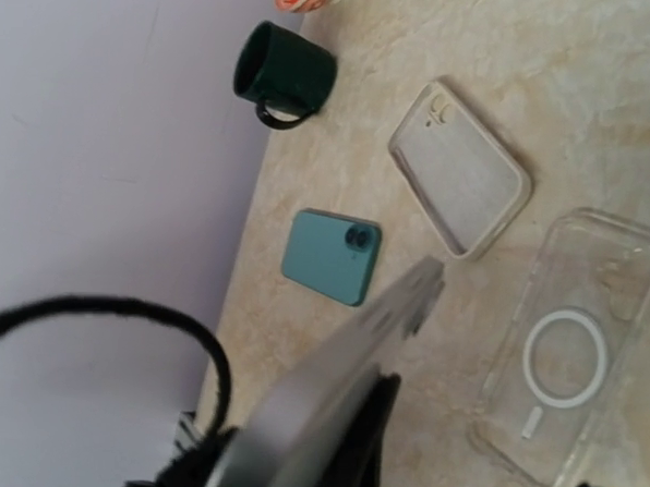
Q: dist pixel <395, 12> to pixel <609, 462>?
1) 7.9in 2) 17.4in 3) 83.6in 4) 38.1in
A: 2
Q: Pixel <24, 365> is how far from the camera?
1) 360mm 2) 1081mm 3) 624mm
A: 3
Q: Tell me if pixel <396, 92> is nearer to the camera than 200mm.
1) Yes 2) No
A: 2
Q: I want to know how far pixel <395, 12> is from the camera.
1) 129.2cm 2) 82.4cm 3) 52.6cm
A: 3
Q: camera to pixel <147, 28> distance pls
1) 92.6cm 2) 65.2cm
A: 2
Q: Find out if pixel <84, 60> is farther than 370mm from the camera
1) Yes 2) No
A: 1
